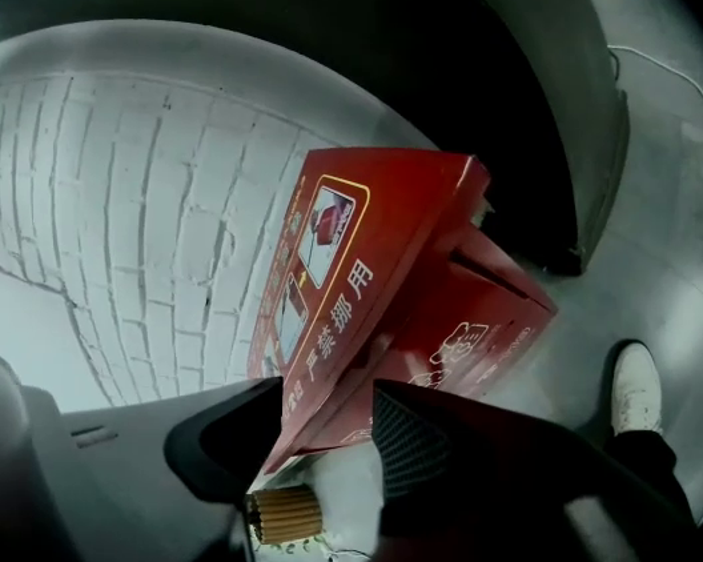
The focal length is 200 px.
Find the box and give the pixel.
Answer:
(396, 280)

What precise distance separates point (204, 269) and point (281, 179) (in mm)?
190

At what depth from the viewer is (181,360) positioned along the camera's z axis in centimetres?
34.7

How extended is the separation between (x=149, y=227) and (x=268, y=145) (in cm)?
21.3

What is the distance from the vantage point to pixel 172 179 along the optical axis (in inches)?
7.55

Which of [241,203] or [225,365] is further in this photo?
[225,365]

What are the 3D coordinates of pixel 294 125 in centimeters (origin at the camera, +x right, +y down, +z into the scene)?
(-6.9, -20.3, 21.8)

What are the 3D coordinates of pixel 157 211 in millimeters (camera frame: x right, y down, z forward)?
(-272, -103, 203)

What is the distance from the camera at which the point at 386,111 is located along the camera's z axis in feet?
0.801

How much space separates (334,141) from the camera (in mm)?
249

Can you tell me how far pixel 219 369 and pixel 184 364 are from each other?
0.084m

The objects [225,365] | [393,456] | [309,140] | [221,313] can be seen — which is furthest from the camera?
[225,365]

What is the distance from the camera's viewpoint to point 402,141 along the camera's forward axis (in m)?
0.280

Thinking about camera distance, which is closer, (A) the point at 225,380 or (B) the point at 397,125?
(B) the point at 397,125

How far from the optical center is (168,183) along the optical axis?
0.630 ft

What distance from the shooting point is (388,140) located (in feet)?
0.892

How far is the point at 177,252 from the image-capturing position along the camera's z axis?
245mm

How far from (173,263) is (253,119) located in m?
0.245
